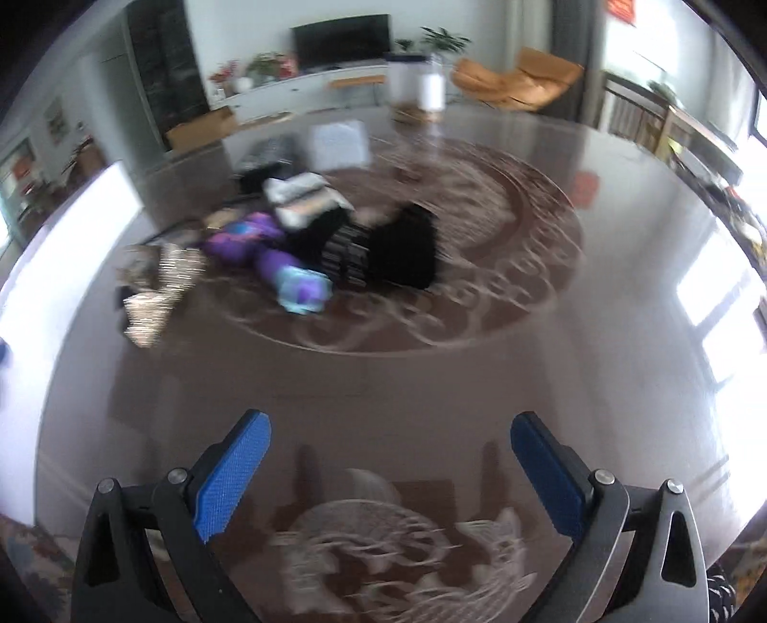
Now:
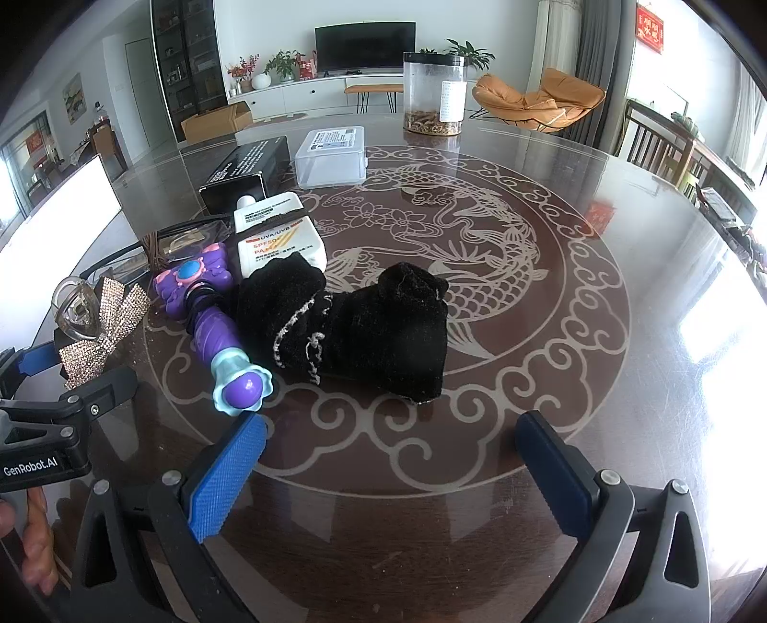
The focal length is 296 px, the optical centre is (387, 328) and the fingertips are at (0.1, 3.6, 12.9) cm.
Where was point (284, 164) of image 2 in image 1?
[295, 155]
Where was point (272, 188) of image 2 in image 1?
[289, 172]
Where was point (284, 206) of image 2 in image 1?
[308, 182]
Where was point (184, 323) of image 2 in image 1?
[238, 272]
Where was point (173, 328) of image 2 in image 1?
[227, 275]
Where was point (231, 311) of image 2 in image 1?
[287, 249]
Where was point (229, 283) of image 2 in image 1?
[280, 234]
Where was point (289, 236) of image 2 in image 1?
[318, 201]
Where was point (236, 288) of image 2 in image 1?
[288, 236]
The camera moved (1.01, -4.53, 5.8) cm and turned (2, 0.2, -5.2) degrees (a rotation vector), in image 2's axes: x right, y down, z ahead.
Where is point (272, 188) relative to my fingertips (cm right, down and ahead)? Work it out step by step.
Same point in image 1: (289, 172)
Lens distortion: too large to triangulate
Estimated depth ≈ 21.4 cm
Right of the camera ≈ -9.7 cm
Down from the camera ≈ -11.8 cm
From the fingertips = (right, down, depth) - fingertips = (-9.7, -11.8, 21.4) - (0.1, 3.6, 12.9) = (-9.8, -15.4, 8.5) cm
If I closed now, would that point be between the fingertips? no
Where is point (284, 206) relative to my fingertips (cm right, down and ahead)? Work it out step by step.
Same point in image 1: (308, 182)
Lens distortion: noticeable, but triangulation still works here
Corrected for the turn = (308, 182) rotated by (-2, -0.2, 5.2) degrees = (321, 188)
Parallax in x = 321 - 284 = 37 px
Pixels from centre = 321 - 387 = -66 px
Depth = (focal length * move right - pixels from centre * move ahead) / parallax = (296 * 1.01 - (-66) * 5.8) / 37 = (298.96 - (-382.8)) / 37 = 681.76 / 37 = 18.4 cm
Right of the camera ≈ -7.1 cm
Down from the camera ≈ -8.5 cm
From the fingertips = (right, down, depth) - fingertips = (-7.1, -8.5, 18.4) - (0.1, 3.6, 12.9) = (-7.2, -12.1, 5.5) cm
If I closed now, would that point be between the fingertips? no
